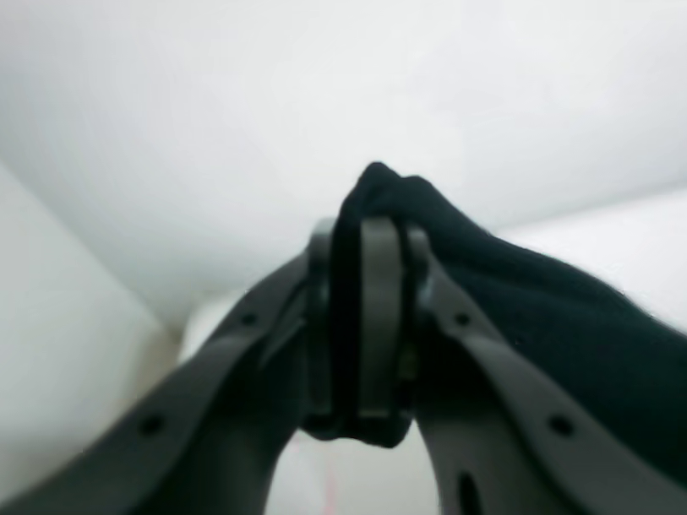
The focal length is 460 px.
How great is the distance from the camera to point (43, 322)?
2.078ft

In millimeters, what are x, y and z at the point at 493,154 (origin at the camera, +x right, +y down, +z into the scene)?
(178, -122, 539)

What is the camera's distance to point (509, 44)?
45.6cm

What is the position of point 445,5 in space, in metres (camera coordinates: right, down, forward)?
(0.098, -0.239, 0.440)

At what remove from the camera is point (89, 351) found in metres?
0.680

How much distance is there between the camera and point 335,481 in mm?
456

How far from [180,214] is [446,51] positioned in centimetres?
40.6

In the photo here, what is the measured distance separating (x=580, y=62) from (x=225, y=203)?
0.450 m

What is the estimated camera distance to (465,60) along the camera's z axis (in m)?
0.470

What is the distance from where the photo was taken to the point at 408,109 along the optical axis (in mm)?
513

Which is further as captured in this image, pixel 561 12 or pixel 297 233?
pixel 297 233

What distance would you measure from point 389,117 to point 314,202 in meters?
0.154

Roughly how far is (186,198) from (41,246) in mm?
217

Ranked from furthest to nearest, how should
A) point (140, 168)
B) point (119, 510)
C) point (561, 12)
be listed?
1. point (140, 168)
2. point (561, 12)
3. point (119, 510)

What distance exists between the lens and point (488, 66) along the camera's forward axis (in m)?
0.472

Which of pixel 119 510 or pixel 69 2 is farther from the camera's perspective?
pixel 69 2

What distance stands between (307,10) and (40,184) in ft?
1.456

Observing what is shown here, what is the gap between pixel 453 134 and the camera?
0.527 meters

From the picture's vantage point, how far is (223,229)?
66.1cm

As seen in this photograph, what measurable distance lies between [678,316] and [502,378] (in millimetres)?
474

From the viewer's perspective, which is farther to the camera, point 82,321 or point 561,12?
point 82,321

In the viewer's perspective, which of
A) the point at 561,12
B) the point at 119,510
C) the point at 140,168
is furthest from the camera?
the point at 140,168

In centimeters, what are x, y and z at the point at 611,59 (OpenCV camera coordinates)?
(26.8, -19.8, 45.3)
